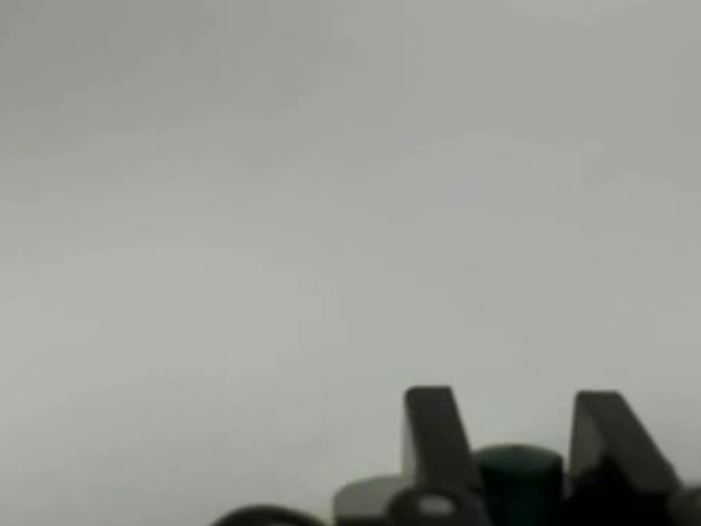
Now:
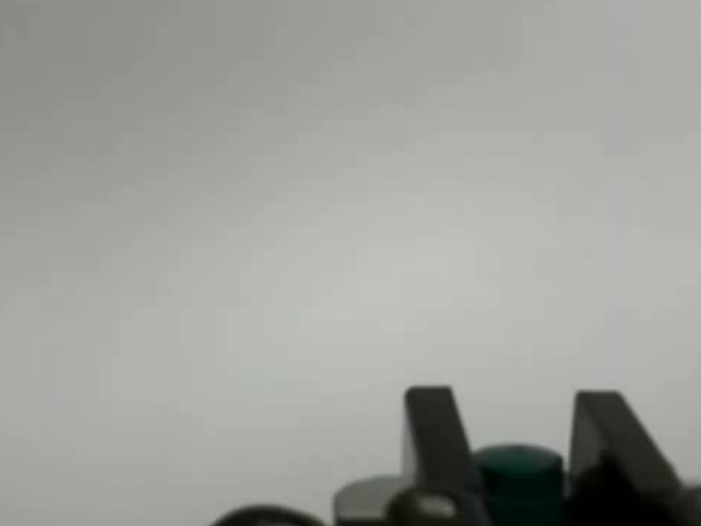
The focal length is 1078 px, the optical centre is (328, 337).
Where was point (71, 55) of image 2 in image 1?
out of view
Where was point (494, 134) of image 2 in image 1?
out of view
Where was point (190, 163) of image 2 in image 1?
out of view
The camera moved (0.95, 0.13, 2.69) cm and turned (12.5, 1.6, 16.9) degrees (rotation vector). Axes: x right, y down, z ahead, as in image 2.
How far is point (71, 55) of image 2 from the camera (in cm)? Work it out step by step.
Same point in image 1: out of view, so can't triangulate
Depth ~ 33.7 cm
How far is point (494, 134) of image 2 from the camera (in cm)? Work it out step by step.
Same point in image 1: out of view, so can't triangulate
Depth ~ 32.3 cm
